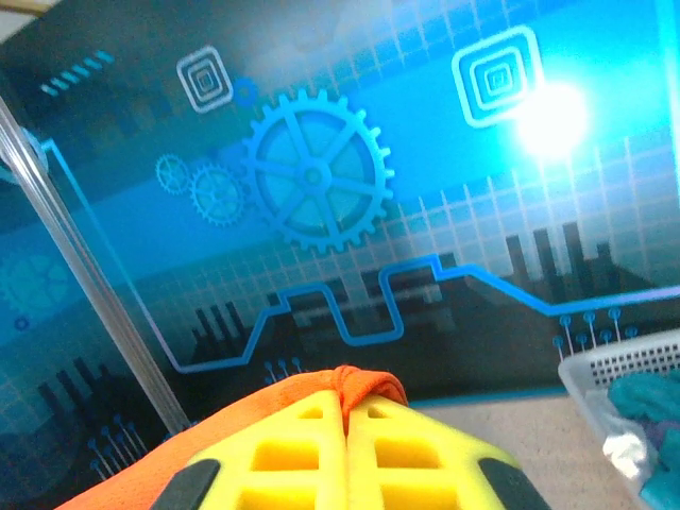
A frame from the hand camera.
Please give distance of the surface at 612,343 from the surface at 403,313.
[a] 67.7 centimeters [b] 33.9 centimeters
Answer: b
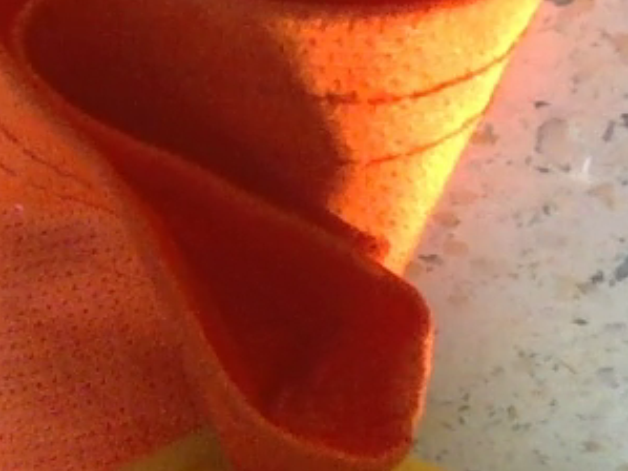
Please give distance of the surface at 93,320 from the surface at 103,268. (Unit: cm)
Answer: 0.6 centimeters
